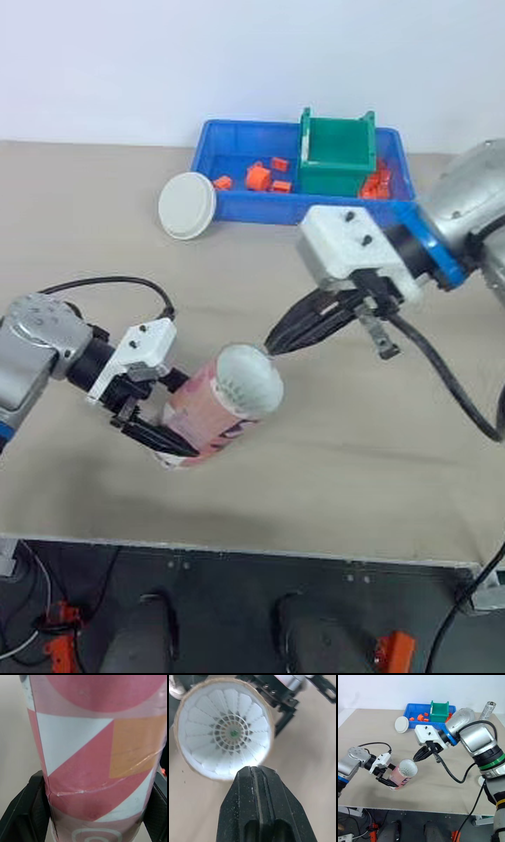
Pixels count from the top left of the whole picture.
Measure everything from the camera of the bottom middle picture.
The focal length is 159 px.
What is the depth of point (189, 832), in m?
0.205
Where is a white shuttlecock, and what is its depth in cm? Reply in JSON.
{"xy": [228, 734], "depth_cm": 14.2}
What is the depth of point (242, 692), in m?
0.113
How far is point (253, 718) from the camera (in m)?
0.129
